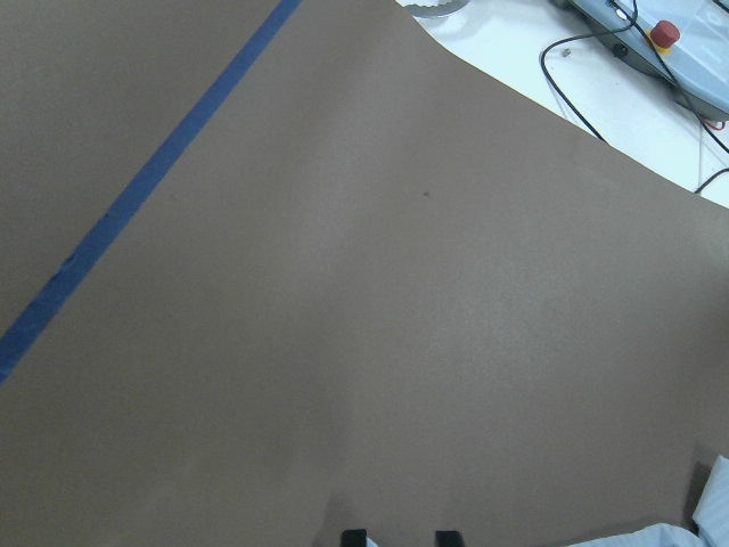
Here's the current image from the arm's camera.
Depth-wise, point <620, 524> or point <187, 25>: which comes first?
Point <620, 524>.
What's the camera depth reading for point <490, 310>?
26.9 centimetres.
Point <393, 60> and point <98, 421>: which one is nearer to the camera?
Point <98, 421>.
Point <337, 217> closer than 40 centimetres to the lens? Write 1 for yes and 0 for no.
1
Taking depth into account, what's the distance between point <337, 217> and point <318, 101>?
7.2 centimetres.
